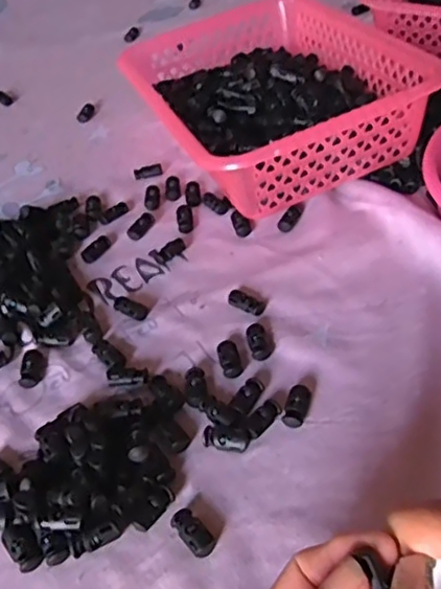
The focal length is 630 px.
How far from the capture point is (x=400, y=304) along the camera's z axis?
458 mm

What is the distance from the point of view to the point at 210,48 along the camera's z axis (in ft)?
2.27

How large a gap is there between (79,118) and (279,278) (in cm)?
34.9

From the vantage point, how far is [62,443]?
0.38 meters

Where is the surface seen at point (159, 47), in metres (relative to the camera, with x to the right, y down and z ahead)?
(-0.063, -0.256, 0.680)

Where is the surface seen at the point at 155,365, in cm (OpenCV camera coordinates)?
(-4.5, 5.0, 43.7)

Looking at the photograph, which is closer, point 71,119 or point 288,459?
point 288,459

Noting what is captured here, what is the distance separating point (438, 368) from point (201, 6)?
707 millimetres

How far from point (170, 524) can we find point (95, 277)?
23.0cm

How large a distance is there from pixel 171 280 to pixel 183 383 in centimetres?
11.0

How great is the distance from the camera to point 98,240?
53.5 cm

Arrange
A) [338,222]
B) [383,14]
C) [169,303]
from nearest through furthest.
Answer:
[169,303] < [338,222] < [383,14]

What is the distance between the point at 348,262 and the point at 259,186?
91 millimetres

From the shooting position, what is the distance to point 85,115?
712 mm

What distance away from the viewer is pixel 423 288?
1.533 ft

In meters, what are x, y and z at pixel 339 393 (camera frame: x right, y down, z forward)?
(0.077, 0.064, 0.404)

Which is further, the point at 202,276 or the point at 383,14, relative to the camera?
the point at 383,14

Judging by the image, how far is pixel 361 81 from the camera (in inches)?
23.71

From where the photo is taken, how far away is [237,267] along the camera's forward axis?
0.50 meters

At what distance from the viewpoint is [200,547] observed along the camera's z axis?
33.3cm

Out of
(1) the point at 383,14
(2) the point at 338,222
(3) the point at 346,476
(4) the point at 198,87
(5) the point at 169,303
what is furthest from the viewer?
(1) the point at 383,14

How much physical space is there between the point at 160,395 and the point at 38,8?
777mm

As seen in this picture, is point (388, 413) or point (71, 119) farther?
point (71, 119)
